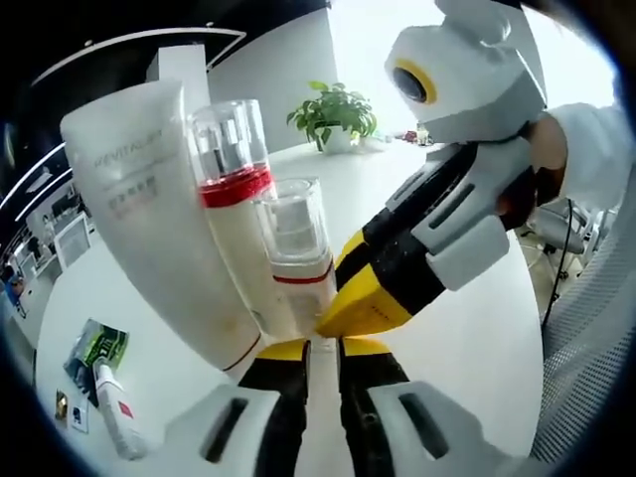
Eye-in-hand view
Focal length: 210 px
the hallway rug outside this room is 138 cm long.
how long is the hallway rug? the hallway rug is 138 cm long.
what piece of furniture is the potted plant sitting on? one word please table
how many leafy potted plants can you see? just one
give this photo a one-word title skincare
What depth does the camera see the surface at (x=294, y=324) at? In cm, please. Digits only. 12
